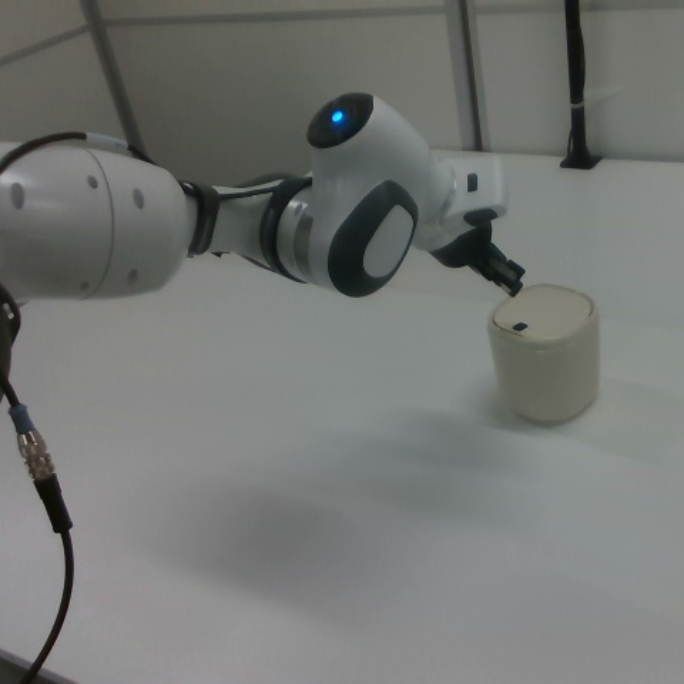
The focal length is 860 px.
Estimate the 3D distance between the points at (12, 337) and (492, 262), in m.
0.53
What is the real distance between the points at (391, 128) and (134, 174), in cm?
25.0
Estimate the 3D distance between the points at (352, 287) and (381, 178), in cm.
10.2
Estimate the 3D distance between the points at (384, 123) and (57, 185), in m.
0.30
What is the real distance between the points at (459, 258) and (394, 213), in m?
0.15
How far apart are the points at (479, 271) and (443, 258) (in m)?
0.06
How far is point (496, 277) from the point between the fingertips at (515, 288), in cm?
6.3
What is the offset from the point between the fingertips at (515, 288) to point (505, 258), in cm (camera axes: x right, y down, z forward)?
-1.6, -3.0, -6.4
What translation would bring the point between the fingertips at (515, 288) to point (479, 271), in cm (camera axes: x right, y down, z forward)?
-4.6, -1.4, -8.6
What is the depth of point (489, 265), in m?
0.95
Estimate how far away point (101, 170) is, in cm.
59.8
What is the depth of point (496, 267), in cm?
95.2
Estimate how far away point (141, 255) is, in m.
0.61
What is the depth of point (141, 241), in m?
0.61
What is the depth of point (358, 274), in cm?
78.6
